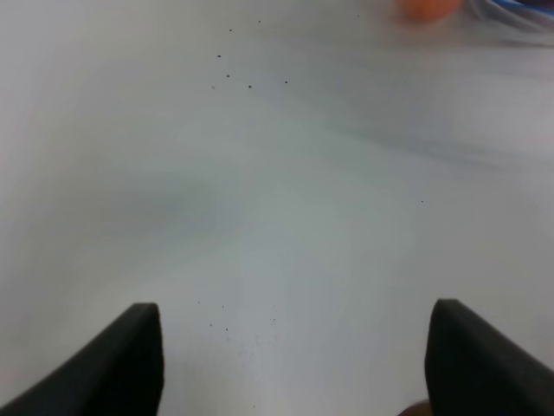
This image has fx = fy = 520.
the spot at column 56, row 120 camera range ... 48.1cm
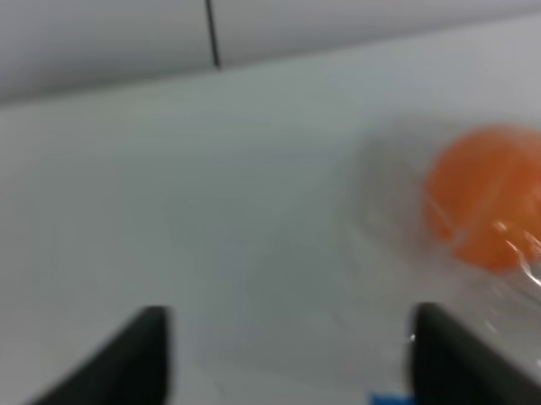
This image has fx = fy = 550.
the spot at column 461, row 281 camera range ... 32.5cm
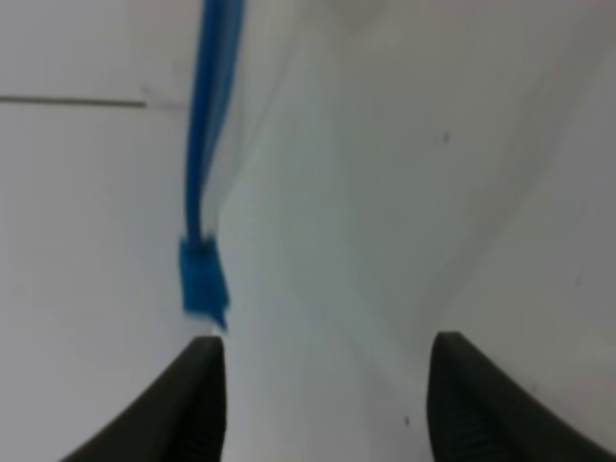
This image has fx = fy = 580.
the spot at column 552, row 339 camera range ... 16.9cm
